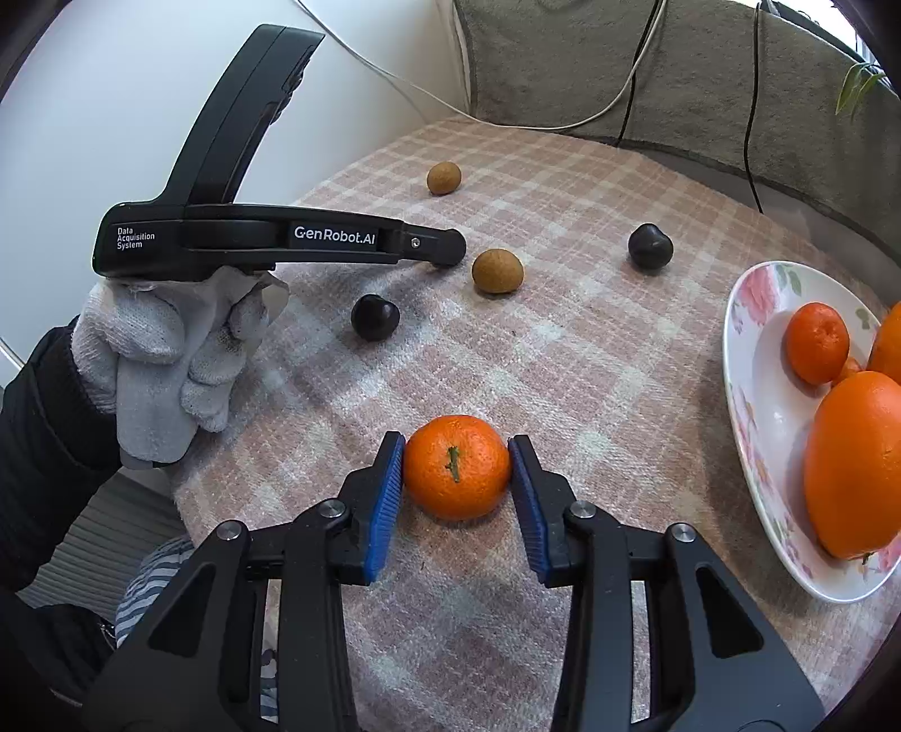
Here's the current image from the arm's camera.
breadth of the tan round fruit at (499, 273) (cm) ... 2.8
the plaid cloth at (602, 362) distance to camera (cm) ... 15.0
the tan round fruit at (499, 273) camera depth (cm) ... 17.8
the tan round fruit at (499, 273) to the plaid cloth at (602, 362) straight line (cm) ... 7.0
